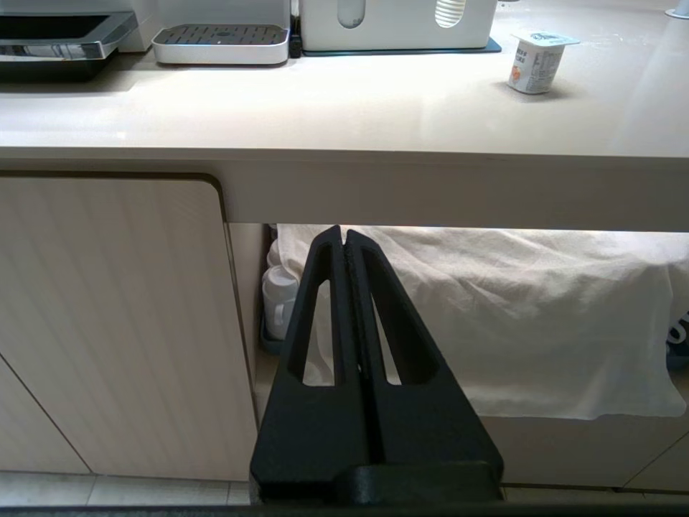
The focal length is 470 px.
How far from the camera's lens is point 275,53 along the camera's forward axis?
639 mm

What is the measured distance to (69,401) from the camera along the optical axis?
82.0 cm

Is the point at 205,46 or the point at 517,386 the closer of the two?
the point at 205,46

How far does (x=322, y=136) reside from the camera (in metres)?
0.506

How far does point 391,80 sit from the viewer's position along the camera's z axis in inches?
24.65

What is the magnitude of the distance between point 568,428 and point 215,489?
2.561 feet

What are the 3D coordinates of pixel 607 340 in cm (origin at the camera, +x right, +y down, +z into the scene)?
(44.9, 14.1, 83.7)

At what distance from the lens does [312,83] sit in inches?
24.03

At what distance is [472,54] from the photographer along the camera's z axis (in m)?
0.707

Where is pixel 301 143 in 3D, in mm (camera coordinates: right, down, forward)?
(-47, -122, 494)

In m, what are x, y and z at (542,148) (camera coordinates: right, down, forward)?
(0.206, -0.115, 0.509)

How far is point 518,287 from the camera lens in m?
0.818

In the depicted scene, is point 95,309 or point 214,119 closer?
point 214,119

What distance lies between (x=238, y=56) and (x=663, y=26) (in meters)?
0.718

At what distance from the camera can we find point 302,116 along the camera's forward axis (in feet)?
1.770

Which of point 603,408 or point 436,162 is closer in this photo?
point 436,162

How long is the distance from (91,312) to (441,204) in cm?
50.5

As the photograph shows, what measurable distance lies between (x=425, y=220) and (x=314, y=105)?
19.0 centimetres

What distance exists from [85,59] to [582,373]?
2.988 ft

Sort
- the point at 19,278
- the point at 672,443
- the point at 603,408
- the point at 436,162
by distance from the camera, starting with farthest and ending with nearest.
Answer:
the point at 672,443 → the point at 603,408 → the point at 19,278 → the point at 436,162

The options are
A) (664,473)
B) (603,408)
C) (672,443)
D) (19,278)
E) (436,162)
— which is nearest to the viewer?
(436,162)

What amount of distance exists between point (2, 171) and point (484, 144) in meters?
0.530

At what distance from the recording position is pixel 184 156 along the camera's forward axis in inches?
19.01
